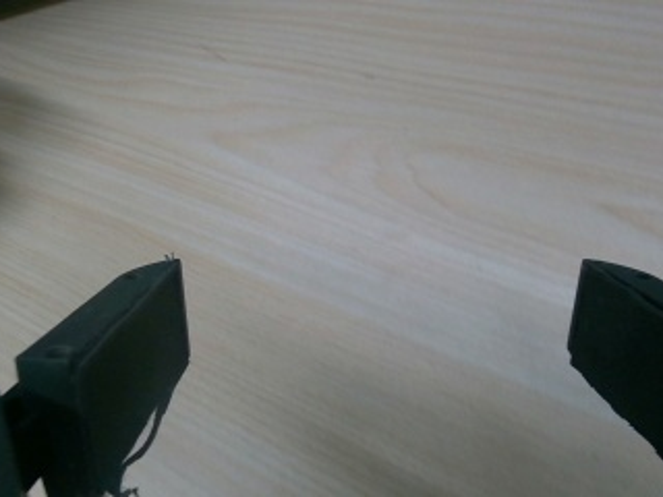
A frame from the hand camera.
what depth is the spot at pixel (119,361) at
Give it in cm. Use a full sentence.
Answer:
The estimated depth of the spot at pixel (119,361) from the camera is 6.8 centimetres.
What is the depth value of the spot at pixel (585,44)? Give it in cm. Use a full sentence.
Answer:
The range from the camera to the spot at pixel (585,44) is 19.7 centimetres.
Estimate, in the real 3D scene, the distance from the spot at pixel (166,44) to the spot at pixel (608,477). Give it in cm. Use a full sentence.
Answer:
The distance separating the spot at pixel (166,44) and the spot at pixel (608,477) is roughly 27.4 centimetres.
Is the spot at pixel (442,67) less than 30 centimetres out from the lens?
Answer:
yes
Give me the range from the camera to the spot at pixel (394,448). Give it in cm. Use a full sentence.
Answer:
From the lens, the spot at pixel (394,448) is about 12.2 centimetres away.
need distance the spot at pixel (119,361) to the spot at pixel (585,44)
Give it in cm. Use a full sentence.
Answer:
The spot at pixel (585,44) lies at a distance from the spot at pixel (119,361) of about 22.2 centimetres.
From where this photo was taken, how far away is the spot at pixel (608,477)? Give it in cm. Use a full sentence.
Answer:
Seen from the camera, the spot at pixel (608,477) lies at a depth of 11.0 centimetres.
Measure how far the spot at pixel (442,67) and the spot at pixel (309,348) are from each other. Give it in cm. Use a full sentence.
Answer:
The 3D distance between the spot at pixel (442,67) and the spot at pixel (309,348) comes to 14.2 centimetres.
